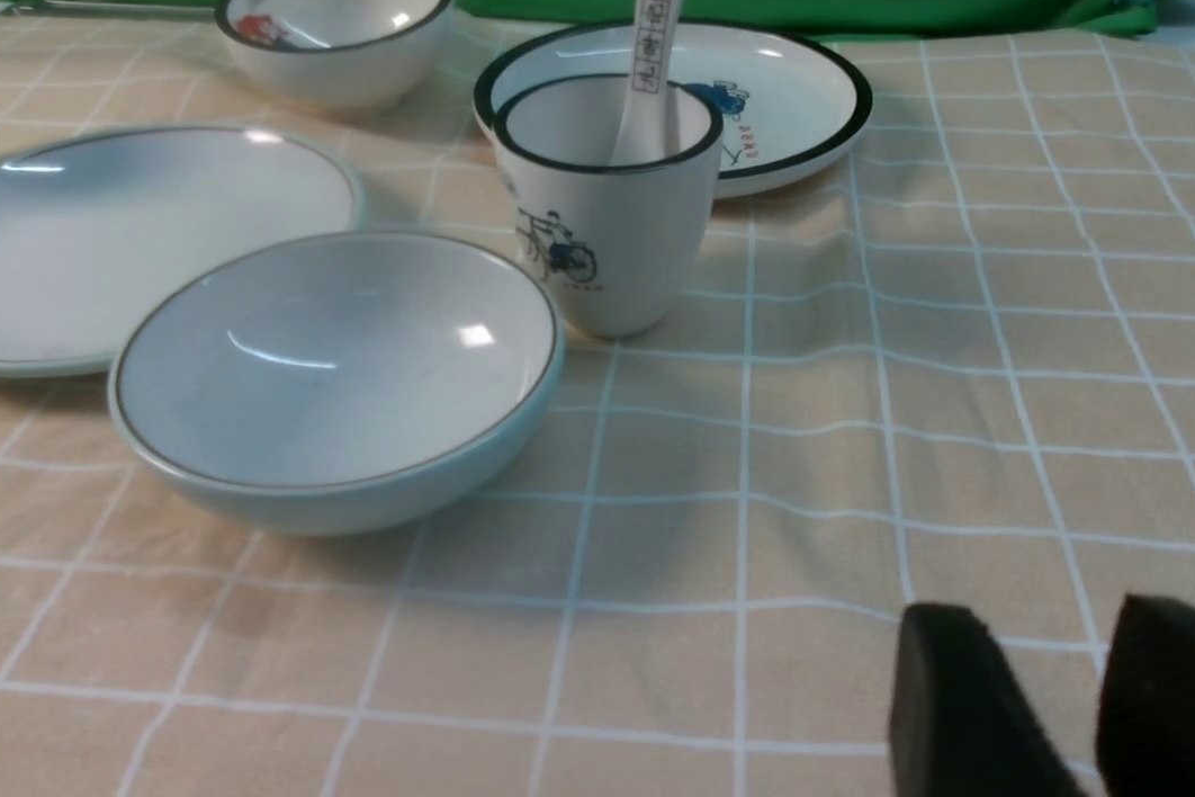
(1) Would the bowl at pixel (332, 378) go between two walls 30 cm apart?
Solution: Yes
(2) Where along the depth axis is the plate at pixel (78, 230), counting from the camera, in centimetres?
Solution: 42.2
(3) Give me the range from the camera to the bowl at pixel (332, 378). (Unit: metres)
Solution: 0.353
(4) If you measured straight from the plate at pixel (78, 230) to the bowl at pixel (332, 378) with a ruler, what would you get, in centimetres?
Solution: 15.8
